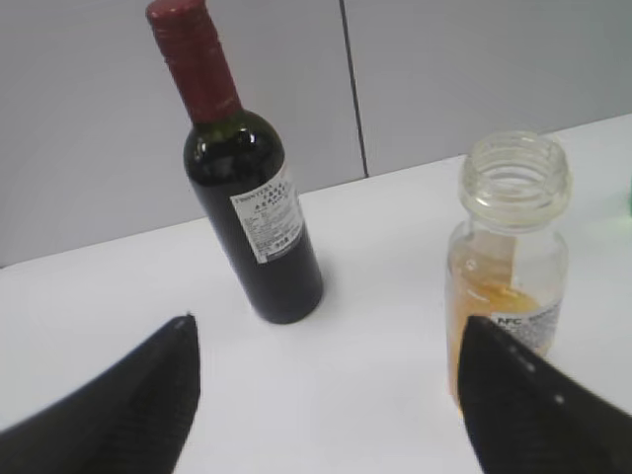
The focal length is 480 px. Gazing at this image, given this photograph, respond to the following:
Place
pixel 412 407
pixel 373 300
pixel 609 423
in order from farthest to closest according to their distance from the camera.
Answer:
1. pixel 373 300
2. pixel 412 407
3. pixel 609 423

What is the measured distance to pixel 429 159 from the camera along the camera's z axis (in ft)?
1.546

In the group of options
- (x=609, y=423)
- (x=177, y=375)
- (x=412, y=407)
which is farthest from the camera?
(x=412, y=407)

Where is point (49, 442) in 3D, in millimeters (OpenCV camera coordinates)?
(-37, 30, 67)

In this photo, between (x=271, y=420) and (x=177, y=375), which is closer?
(x=177, y=375)

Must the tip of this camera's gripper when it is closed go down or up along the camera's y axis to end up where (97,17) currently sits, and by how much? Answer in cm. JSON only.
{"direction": "up", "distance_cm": 17.4}

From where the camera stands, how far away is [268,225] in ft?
0.995

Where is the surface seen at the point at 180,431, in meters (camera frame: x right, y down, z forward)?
(-0.030, 0.045, 0.107)

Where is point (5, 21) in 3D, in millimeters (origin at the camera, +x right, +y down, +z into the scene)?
(-211, -136, 328)

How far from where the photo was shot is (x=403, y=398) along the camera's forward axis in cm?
30.2

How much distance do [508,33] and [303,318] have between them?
0.926ft

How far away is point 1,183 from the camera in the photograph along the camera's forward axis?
1.334ft

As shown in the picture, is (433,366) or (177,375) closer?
(177,375)

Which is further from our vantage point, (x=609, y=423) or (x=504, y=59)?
(x=504, y=59)

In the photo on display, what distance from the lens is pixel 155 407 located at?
93 millimetres

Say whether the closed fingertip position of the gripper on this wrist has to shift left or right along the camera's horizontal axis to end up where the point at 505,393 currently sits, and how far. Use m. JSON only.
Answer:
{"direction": "right", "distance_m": 0.033}

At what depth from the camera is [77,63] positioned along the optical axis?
13.95 inches

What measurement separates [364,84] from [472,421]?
34.0 centimetres

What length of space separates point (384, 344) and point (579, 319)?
127 millimetres

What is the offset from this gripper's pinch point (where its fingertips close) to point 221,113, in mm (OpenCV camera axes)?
(-53, -90, 133)

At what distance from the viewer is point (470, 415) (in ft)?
0.364

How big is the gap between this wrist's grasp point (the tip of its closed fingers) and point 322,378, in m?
0.213

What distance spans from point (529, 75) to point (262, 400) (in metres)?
0.349

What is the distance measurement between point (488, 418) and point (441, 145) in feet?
1.277

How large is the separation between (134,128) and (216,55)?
191 mm

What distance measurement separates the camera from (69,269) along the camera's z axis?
434 millimetres

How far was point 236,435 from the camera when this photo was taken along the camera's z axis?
303 millimetres
